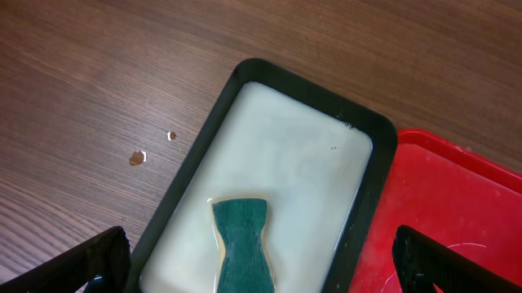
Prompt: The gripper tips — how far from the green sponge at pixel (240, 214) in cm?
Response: 16.0 centimeters in a straight line.

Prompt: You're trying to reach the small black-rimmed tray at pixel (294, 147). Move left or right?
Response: Right!

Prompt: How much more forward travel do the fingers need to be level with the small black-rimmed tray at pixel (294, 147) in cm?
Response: That'd be 20.1 centimeters.

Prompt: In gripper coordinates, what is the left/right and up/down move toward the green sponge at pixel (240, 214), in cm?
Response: The sideways and vertical offset from the gripper's axis to the green sponge at pixel (240, 214) is 2.0 centimeters to the left and 9.6 centimeters down.

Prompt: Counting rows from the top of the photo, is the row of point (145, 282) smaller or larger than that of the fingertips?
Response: The row number is larger for point (145, 282).

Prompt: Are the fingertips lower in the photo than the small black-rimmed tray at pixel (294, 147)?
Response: Yes.

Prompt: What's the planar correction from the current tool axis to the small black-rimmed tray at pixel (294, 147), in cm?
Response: It's 3.8 centimeters to the right and 6.1 centimeters down in the gripper's frame.

